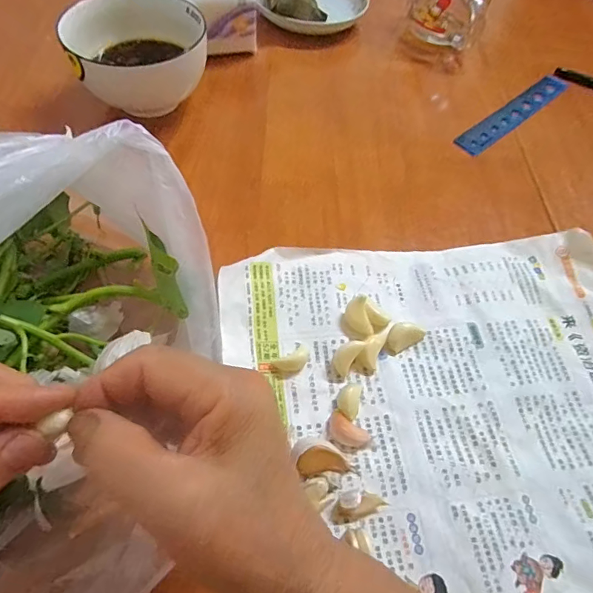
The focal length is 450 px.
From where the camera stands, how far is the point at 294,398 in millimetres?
320

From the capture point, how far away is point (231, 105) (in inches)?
19.97

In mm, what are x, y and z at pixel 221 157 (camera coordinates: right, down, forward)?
(-76, -141, 457)

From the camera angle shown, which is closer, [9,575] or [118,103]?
[9,575]

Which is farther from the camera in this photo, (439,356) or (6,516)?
(439,356)

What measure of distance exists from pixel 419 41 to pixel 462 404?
1.738 feet

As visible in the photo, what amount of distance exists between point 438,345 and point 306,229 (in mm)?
155

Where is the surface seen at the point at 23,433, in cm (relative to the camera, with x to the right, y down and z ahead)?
(-10.3, 5.2, 17.0)

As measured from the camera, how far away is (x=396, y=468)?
29.8 cm

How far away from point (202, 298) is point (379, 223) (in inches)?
7.83

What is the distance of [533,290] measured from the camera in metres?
0.384

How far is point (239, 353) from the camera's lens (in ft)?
1.062

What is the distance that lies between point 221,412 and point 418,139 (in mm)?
426

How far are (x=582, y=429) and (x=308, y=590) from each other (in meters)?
0.257

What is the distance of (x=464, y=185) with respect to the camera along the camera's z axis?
46.8 centimetres

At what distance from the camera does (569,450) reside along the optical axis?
316mm

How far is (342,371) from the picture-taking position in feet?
1.070

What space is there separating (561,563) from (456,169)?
0.362 meters

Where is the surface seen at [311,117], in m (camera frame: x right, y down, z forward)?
(0.017, -0.201, 0.505)

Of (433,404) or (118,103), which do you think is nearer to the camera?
(433,404)

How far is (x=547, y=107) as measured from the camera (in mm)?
551

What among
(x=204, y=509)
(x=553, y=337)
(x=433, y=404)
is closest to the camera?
(x=204, y=509)

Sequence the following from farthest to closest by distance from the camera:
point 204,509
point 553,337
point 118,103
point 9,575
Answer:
1. point 118,103
2. point 553,337
3. point 9,575
4. point 204,509
